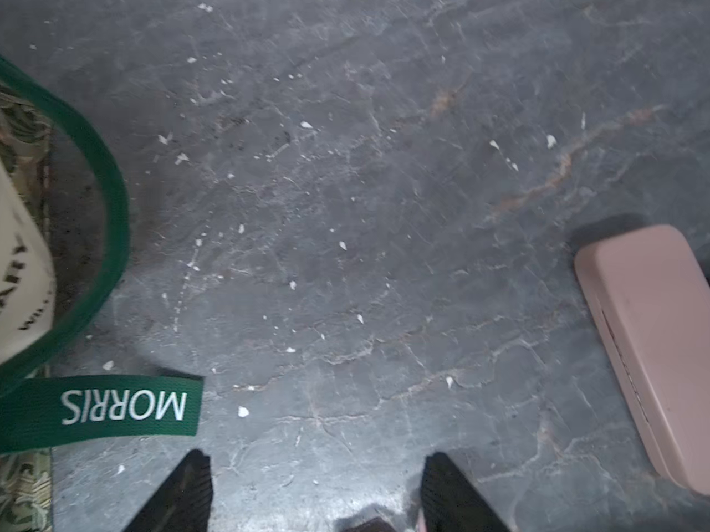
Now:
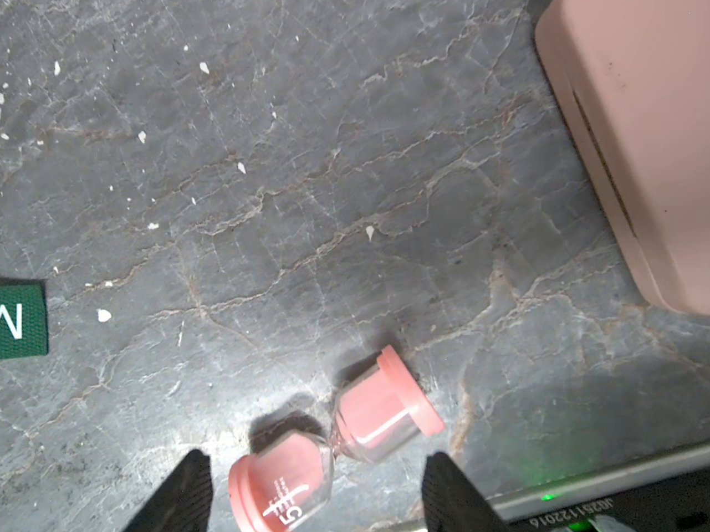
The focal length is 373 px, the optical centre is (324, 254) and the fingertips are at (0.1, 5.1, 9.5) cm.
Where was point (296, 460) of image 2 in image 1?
out of view
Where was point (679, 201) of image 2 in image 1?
[679, 403]
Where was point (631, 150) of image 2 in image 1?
[643, 361]
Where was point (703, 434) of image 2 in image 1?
out of view
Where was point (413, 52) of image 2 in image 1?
[488, 259]
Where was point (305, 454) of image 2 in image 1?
out of view
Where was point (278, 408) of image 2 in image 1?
[365, 512]
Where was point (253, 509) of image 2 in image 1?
out of view
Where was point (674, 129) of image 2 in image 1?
[673, 352]
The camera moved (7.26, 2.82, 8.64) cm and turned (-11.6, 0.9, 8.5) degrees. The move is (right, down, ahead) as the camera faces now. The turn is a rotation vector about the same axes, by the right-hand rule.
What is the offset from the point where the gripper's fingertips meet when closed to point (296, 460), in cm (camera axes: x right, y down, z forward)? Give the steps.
Same point in image 1: out of view, so can't triangulate
Estimated depth ≈ 18.1 cm
Right of the camera ≈ -1.3 cm
Down from the camera ≈ 9.3 cm
From the fingertips = (right, down, depth) - fingertips = (-1.3, 9.3, 18.1) - (0.1, 5.1, 9.5) = (-1.4, 4.2, 8.6) cm
Between the fingers? no
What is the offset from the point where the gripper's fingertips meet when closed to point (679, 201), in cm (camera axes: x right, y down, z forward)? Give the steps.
Same point in image 1: (679, 403)
Lens distortion: small, but non-square pixels can throw off triangulation
Estimated depth ≈ 17.3 cm
Right of the camera ≈ 16.5 cm
Down from the camera ≈ -2.3 cm
From the fingertips = (right, down, depth) - fingertips = (16.5, -2.3, 17.3) - (0.1, 5.1, 9.5) = (16.4, -7.4, 7.8) cm
Between the fingers? no
